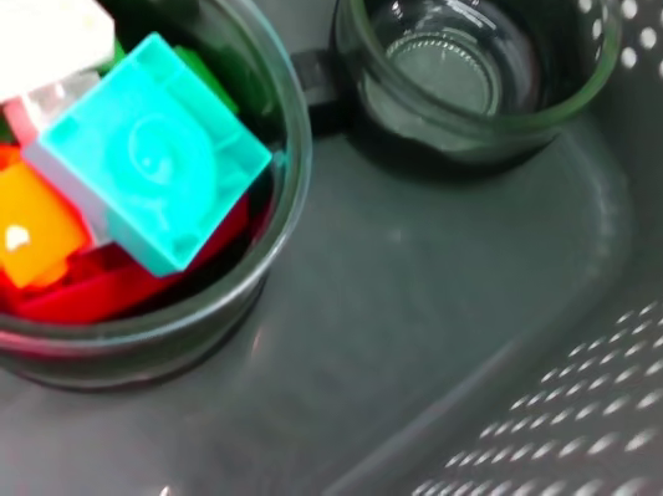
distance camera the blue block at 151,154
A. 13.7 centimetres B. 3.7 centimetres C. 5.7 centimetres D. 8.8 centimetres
A
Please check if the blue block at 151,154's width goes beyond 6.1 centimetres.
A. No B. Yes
A
